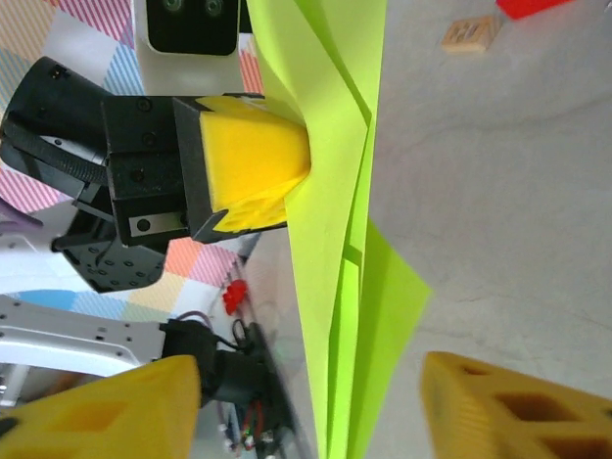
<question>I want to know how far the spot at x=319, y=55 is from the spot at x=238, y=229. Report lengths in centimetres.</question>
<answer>It's about 7.7 cm.</answer>
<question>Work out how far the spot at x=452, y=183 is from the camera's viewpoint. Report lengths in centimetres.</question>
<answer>35.5 cm.</answer>
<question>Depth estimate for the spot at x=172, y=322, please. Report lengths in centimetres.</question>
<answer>Around 46.7 cm.</answer>
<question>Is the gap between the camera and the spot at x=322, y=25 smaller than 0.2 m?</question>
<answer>yes</answer>
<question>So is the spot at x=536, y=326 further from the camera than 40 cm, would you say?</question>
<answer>no</answer>
